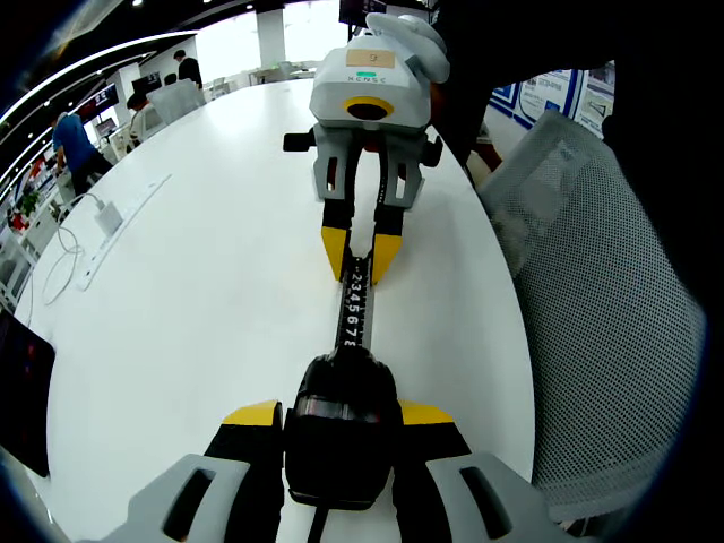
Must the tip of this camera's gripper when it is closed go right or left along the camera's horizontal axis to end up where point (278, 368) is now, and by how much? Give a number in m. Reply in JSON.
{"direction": "left", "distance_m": 0.056}

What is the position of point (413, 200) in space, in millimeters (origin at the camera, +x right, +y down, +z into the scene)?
(50, -64, 170)

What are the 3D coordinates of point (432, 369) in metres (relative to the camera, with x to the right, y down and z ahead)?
(0.066, 0.065, 0.172)

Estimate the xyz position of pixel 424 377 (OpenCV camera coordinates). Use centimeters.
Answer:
(5.9, 7.0, 16.8)

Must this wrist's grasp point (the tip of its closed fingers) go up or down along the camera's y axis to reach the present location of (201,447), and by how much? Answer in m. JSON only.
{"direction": "down", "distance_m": 0.065}

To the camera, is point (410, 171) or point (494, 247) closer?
point (410, 171)

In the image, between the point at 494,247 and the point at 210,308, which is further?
the point at 494,247

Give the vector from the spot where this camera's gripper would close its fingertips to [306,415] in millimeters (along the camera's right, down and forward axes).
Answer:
(-19, -10, -36)

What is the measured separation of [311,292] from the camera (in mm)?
209

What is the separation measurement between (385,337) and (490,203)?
0.942 ft

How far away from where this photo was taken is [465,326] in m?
0.19

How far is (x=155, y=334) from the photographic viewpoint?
0.580 feet

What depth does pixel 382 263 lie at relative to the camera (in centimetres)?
19.1

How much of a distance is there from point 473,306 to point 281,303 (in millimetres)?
176

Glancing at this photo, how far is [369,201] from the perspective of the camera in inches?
11.25

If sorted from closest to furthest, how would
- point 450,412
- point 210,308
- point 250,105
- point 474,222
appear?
point 450,412 → point 210,308 → point 474,222 → point 250,105

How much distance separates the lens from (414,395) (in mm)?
160

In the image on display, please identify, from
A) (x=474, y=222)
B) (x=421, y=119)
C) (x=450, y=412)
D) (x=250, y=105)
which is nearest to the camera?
(x=421, y=119)

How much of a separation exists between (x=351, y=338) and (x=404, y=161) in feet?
0.47

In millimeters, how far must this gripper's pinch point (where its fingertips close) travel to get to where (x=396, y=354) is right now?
72

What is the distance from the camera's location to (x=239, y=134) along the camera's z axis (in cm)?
46.7

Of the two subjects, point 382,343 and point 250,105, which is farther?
point 250,105

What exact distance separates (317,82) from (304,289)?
164mm

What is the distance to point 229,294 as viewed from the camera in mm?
206

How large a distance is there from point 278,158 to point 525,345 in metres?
0.44

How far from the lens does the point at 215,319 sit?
0.624 feet

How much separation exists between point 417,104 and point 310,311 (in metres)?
0.17
